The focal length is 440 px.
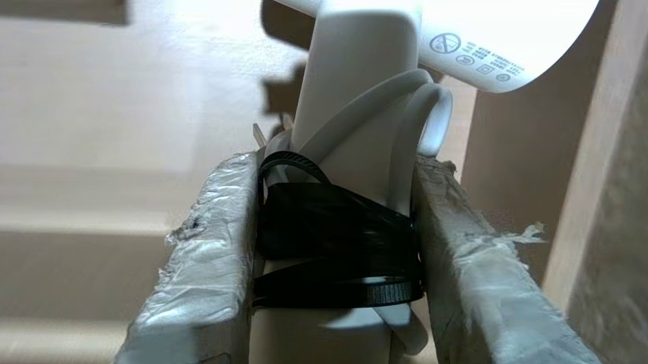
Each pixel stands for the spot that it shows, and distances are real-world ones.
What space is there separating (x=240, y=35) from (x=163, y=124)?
0.244ft

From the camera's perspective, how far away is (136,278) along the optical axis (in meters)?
0.294

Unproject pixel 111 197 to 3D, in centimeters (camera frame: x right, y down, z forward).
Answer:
(-14.2, 1.0, 28.3)

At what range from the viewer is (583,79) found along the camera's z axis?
0.625 ft

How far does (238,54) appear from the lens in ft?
0.886

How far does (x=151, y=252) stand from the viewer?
0.299m

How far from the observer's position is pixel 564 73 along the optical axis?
20.3 centimetres

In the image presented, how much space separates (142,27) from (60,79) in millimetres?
59

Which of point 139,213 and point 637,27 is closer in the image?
point 637,27

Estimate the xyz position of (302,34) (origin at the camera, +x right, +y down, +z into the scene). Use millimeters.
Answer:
(-14, -92, 274)

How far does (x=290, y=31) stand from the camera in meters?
0.272

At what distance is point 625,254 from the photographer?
0.313 meters

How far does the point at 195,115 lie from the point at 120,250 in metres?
0.107

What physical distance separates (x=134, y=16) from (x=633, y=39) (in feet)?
0.824

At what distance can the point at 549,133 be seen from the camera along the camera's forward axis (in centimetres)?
21.2

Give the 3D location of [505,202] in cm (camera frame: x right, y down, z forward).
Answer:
(10.0, 1.1, 24.7)

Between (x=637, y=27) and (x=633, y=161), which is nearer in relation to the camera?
(x=637, y=27)

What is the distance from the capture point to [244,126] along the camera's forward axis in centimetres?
28.2

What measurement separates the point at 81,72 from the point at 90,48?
0.050 feet

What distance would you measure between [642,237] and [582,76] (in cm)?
16.9
